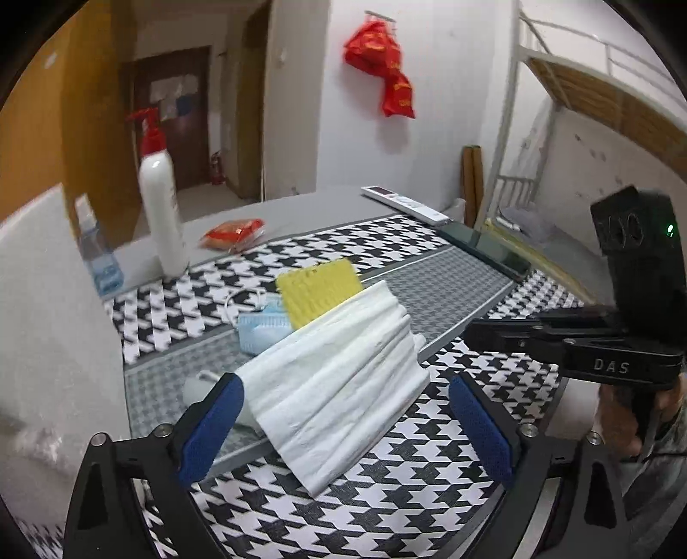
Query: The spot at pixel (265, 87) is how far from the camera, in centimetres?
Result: 140.3
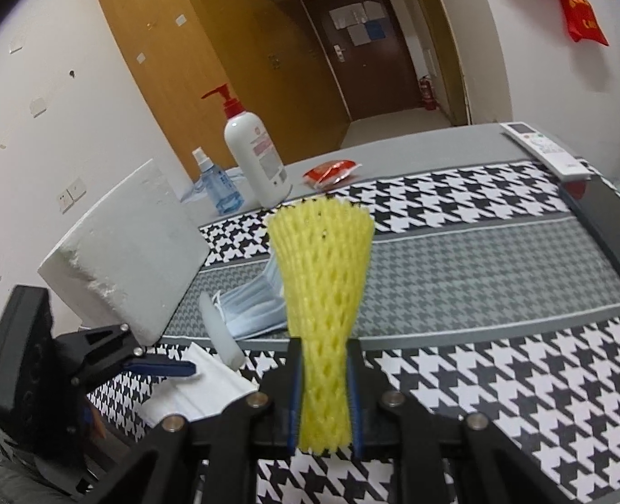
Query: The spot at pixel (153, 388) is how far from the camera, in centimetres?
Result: 22.1
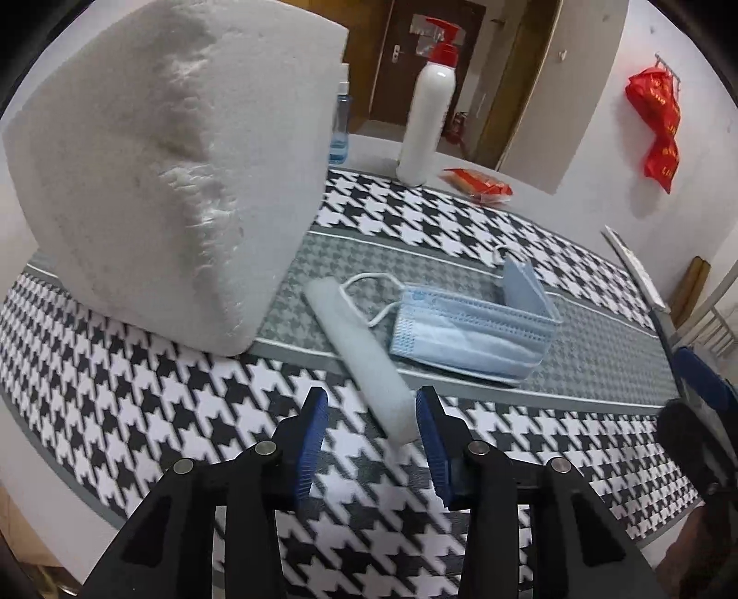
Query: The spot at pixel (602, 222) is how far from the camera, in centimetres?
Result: 103.4
